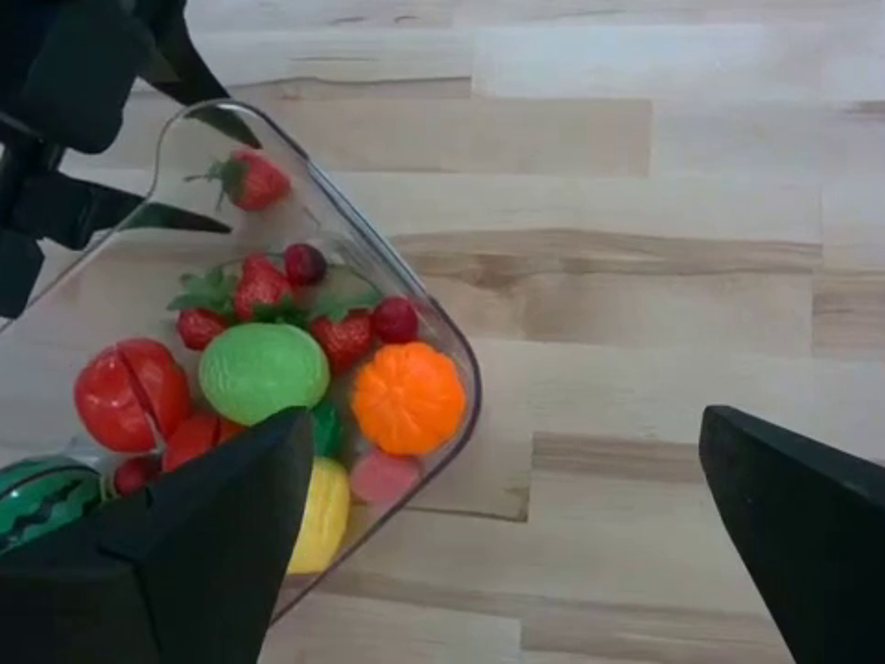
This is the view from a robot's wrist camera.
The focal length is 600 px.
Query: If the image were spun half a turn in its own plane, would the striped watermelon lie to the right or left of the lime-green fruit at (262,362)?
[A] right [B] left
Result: [A] right
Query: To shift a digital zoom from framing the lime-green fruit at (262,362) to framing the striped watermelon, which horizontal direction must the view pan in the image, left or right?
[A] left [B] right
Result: [A] left
